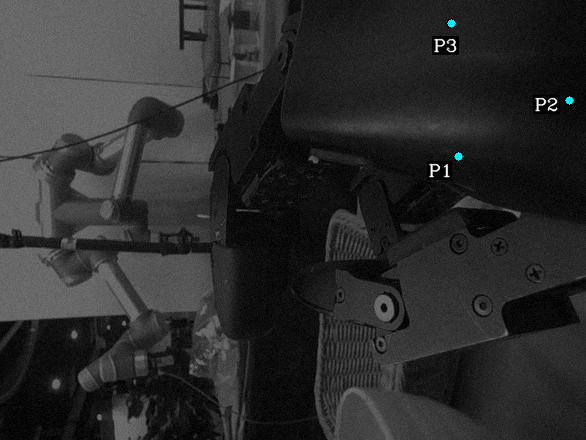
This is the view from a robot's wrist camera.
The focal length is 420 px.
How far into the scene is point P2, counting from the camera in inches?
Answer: ~2.3 inches
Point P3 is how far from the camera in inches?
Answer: ~2.8 inches
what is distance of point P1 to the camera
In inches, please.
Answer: ~2.8 inches
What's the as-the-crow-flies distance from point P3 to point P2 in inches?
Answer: ~0.9 inches
